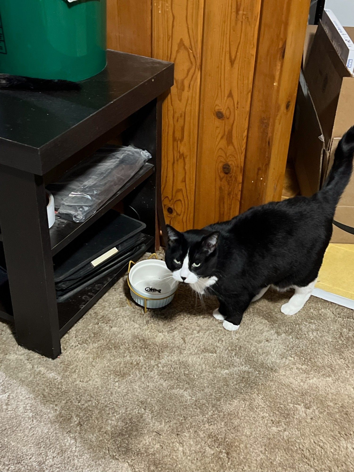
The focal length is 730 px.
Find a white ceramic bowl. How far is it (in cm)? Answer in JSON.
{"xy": [151, 283], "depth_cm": 180.9}
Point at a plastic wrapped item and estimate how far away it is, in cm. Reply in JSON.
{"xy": [95, 180], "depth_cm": 168.8}
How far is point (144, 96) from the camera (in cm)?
159.2
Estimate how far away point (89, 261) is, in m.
1.716
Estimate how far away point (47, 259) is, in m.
1.480
